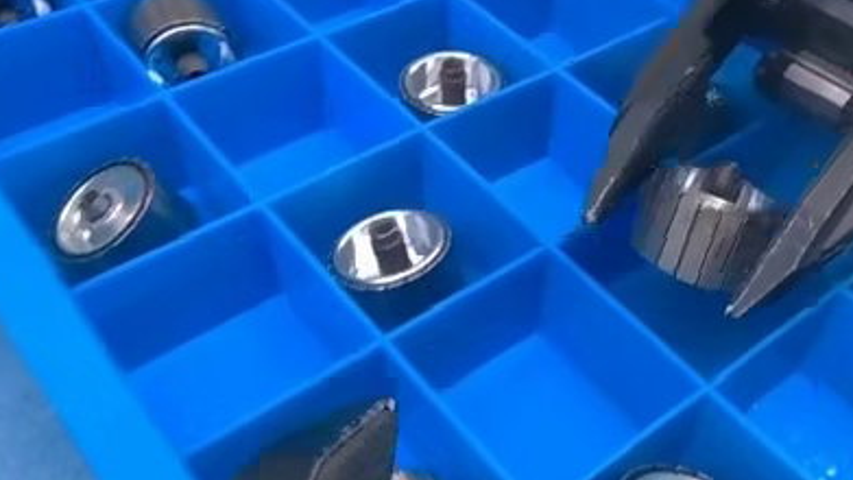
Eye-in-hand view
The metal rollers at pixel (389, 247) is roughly 3.2 centimetres across.
